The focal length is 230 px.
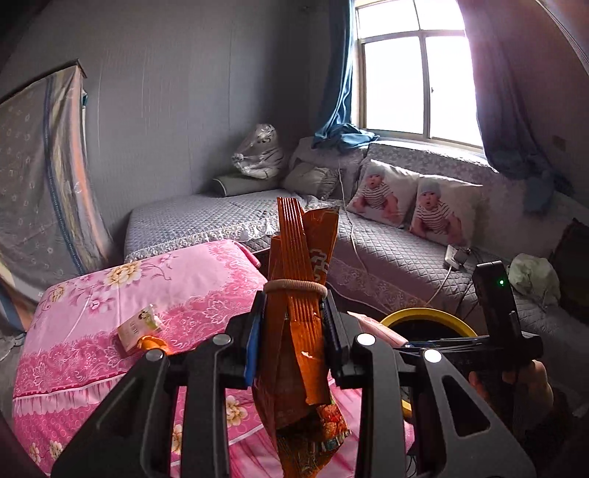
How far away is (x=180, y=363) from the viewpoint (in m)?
0.065

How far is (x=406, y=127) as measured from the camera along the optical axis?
1656 millimetres

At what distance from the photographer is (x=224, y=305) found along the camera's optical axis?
1.402 ft

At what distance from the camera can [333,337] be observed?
81 millimetres

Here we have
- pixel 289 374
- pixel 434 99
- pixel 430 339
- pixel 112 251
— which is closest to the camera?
pixel 289 374

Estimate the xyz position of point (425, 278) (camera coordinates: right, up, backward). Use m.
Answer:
(0.487, -0.147, -0.739)

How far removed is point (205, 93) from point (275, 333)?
213.6 centimetres

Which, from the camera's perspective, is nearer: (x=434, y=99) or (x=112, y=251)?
(x=112, y=251)

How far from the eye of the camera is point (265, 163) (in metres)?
1.928

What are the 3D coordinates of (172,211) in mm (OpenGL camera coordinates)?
(-846, 190, -1405)

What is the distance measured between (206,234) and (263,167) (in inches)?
41.64

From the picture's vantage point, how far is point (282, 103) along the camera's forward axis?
2.067 metres

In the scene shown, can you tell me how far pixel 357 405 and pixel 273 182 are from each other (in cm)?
192.3

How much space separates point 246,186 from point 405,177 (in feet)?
4.086

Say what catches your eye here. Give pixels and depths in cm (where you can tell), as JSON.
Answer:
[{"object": "small carton", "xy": [140, 327], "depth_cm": 31.9}, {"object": "striped cloth", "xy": [41, 177]}, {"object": "grey quilted sofa", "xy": [387, 254], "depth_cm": 89.5}, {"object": "orange snack bag", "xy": [300, 313], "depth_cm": 9.3}, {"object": "pink table", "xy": [92, 294]}]

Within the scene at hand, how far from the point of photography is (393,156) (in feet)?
4.600

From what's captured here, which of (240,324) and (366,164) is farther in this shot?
(366,164)

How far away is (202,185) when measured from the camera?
1896 millimetres
